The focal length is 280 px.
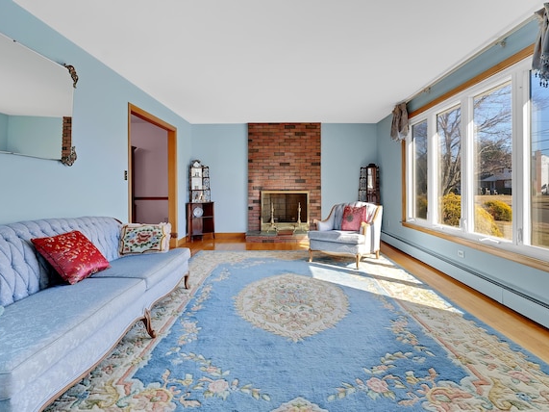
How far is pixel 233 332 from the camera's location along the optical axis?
2060mm

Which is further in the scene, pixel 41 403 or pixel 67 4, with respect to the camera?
pixel 67 4

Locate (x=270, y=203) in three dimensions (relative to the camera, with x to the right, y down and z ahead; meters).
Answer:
(-0.08, -0.05, 6.16)

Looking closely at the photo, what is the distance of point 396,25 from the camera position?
93.5 inches

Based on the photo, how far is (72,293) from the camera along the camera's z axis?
1712mm

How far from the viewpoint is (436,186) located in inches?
154

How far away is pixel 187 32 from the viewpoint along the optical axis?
2.50 m

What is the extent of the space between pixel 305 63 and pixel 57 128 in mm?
2525

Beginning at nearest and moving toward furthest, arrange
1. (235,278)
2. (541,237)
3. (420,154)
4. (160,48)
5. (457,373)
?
1. (457,373)
2. (541,237)
3. (160,48)
4. (235,278)
5. (420,154)

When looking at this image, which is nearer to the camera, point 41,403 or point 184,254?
point 41,403

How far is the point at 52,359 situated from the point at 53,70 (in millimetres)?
2379

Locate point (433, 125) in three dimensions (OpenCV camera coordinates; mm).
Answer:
(2286, -1155, 3909)

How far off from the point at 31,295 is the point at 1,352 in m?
0.79

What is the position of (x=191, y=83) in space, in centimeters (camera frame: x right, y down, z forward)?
(-110, -164, 373)

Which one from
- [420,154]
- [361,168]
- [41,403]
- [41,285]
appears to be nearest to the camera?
[41,403]

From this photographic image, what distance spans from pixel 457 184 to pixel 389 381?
113 inches

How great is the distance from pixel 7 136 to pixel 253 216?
438 cm

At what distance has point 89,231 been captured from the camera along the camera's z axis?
246 cm

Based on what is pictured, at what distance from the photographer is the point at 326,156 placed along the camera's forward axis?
6.06 meters

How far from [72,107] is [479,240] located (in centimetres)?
430

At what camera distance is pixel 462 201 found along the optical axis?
3.24m

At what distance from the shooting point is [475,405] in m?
1.32

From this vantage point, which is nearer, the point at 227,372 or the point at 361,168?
the point at 227,372
